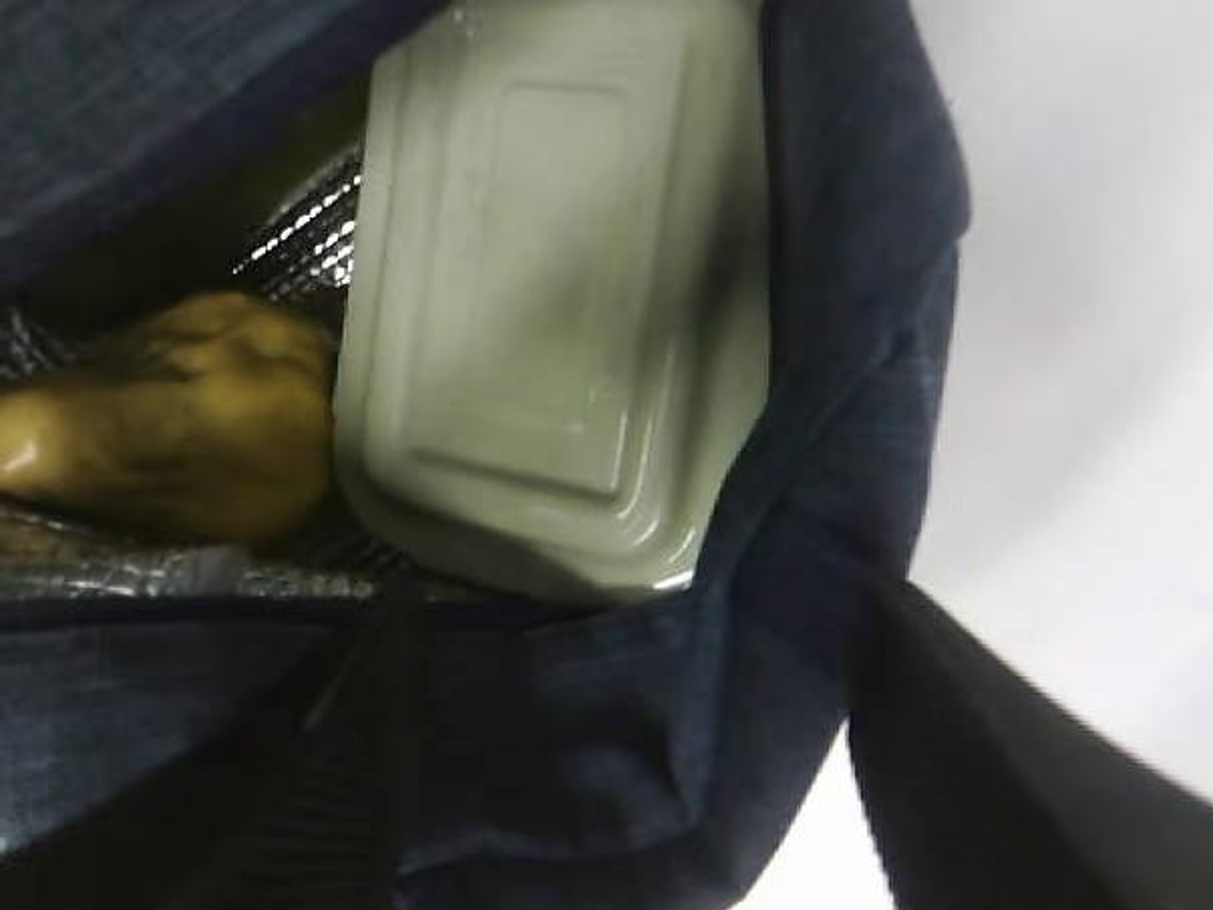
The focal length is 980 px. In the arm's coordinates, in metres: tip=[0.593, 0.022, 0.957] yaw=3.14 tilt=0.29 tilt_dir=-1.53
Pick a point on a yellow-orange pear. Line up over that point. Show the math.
Yellow-orange pear: at (169, 433)
Where the gripper would land: (636, 521)
Gap right in the picture ≈ -0.094 m
Gap up in the picture ≈ 0.017 m
Picture right, in the arm's axes = (cos(yaw), sin(yaw)) = (cos(3.14), sin(3.14)) = (-1.000, 0.002)
Picture up, in the arm's axes = (-sin(yaw), cos(yaw)) = (-0.002, -1.000)
Move = gap right × picture right + gap up × picture up = -0.094 × (-1.000, 0.002) + 0.017 × (-0.002, -1.000) = (0.094, -0.017) m
Target = tip + move = (0.593, 0.022) + (0.094, -0.017) = (0.687, 0.005) m
Distance to move = √(0.094² + (-0.017)²) = 0.096 m
Lined up before moving (within 0.02 m)? 0.096 ≥ 0.02, so no
